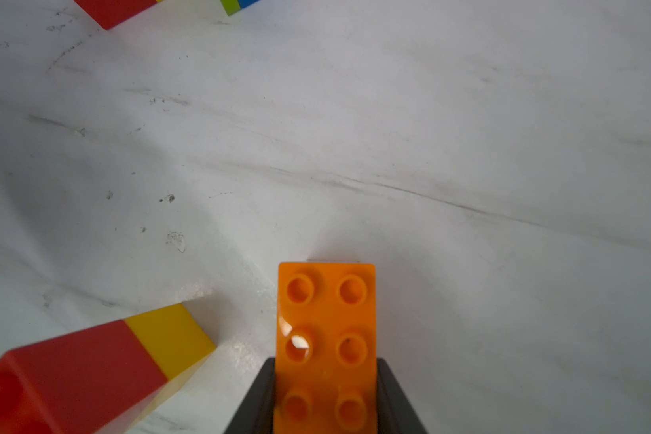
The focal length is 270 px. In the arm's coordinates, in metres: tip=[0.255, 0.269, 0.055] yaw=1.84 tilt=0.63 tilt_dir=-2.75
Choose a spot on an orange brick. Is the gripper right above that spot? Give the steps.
Orange brick: at (326, 365)
Where the gripper would land: (325, 379)
Gap right in the picture ≈ 0.001 m
Gap up in the picture ≈ 0.010 m
Picture right, in the arm's axes = (cos(yaw), sin(yaw)) = (cos(1.84), sin(1.84)) = (-0.266, 0.964)
Picture up, in the arm's axes = (-sin(yaw), cos(yaw)) = (-0.964, -0.266)
Move = gap right × picture right + gap up × picture up = 0.001 × (-0.266, 0.964) + 0.010 × (-0.964, -0.266) = (-0.010, -0.002) m
Target = tip + move = (0.255, 0.269) + (-0.010, -0.002) = (0.245, 0.267) m
Length of the move = √((-0.010)² + (-0.002)²) = 0.010 m
Lined up (within 0.02 m)? 0.010 < 0.02, so yes
